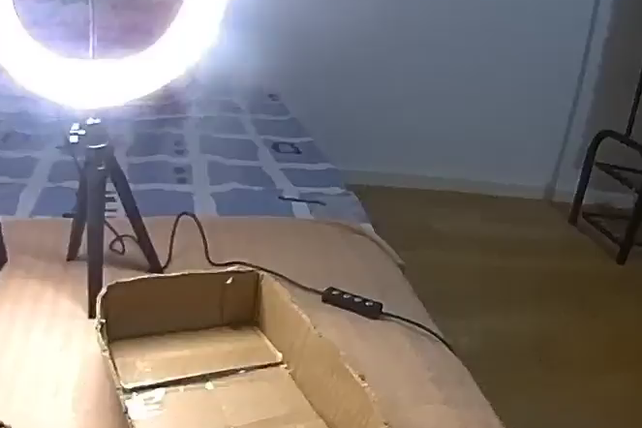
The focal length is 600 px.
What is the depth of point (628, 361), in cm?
121.9
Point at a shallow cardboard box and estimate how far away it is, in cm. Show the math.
Pixel: (248, 417)
Opposite edges: (130, 425), (341, 354)
Size in pixels = √((341 - 130)² + (425 - 354)²) = 223 px
Real size ≈ 18.2 cm
Distance = focal length · real size / size in pixels = 600 · 18.2 / 223 = 49.0 cm
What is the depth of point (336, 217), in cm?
92.3
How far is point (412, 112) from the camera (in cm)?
193.6
